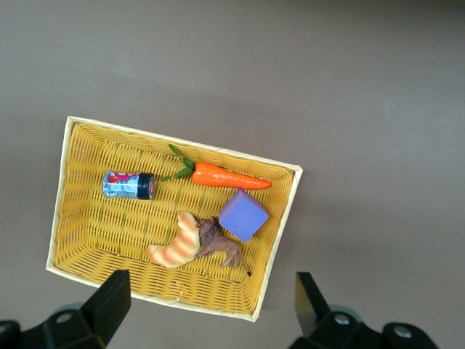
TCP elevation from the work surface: 367 mm
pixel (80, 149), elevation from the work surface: 43 mm
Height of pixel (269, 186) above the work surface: 20 mm
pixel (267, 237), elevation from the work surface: 40 mm
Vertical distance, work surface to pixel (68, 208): 47 mm
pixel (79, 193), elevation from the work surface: 29 mm
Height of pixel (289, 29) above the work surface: 0 mm
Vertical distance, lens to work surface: 521 mm
